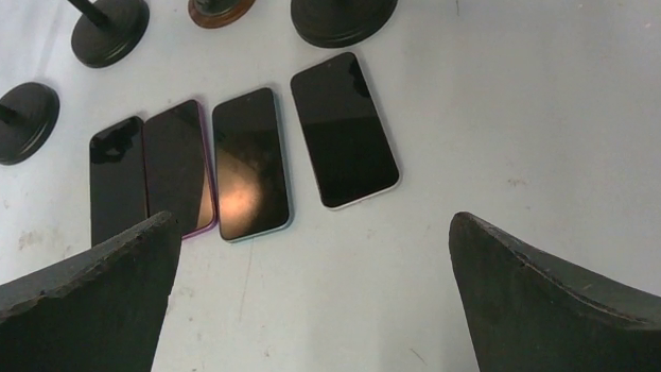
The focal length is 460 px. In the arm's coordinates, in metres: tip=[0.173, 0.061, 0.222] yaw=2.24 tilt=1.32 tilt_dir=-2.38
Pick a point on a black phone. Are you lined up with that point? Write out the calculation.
Black phone: at (177, 172)
Where the gripper would land, going straight down: (419, 307)
Gap right in the picture ≈ -0.221 m
Gap up in the picture ≈ 0.139 m
Picture right, in the arm's axes = (cos(yaw), sin(yaw)) = (cos(2.24), sin(2.24)) = (-0.620, 0.784)
Picture up, in the arm's axes = (-sin(yaw), cos(yaw)) = (-0.784, -0.620)
Move = gap right × picture right + gap up × picture up = -0.221 × (-0.620, 0.784) + 0.139 × (-0.784, -0.620) = (0.028, -0.259) m
New position = tip + move = (0.173, 0.061) + (0.028, -0.259) = (0.201, -0.198) m
Distance to move = √(0.028² + (-0.259)²) = 0.261 m
Lined up (within 0.02 m)? 0.261 ≥ 0.02, so no
